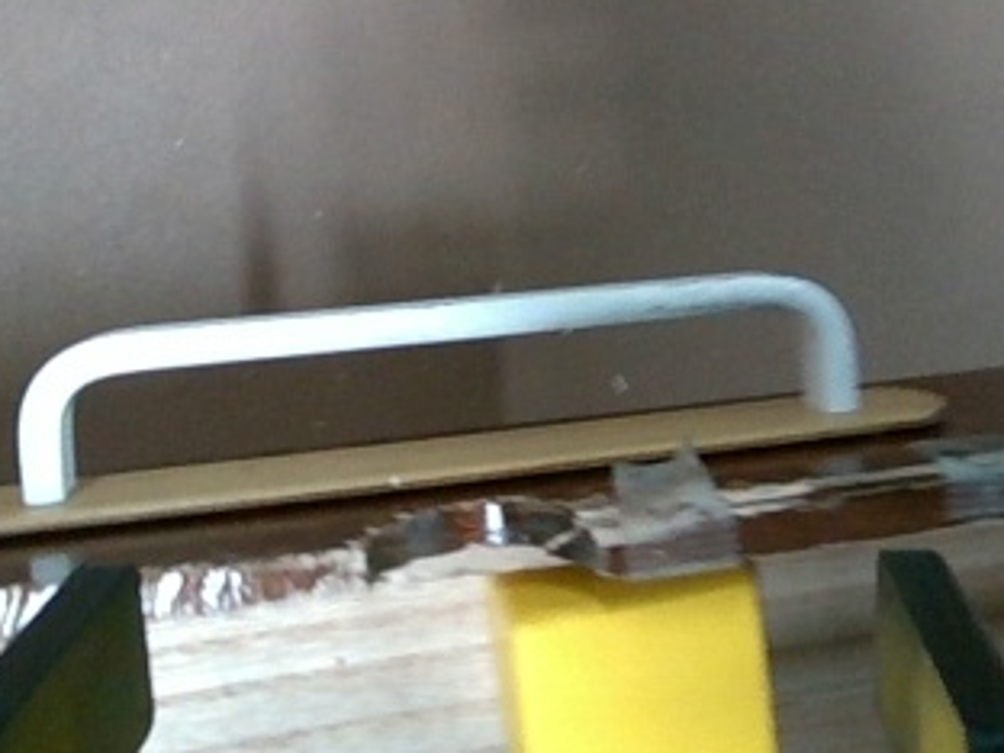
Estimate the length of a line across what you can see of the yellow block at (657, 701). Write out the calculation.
Real size ~ 5.3 cm
Endpoints: (506, 722), (770, 687)
Size in the image = sqrt((770 - 506)**2 + (722 - 687)**2) = 266 px
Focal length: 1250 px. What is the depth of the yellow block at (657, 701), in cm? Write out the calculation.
Distance = focal length * real size / size in the image = 1250 * 5.3 / 266 = 24.9 cm
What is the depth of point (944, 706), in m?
0.12
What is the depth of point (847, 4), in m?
0.42
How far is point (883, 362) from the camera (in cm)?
43.6
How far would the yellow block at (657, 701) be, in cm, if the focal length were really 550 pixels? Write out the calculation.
Distance = focal length * real size / size in the image = 550 * 5.3 / 266 = 11.0 cm
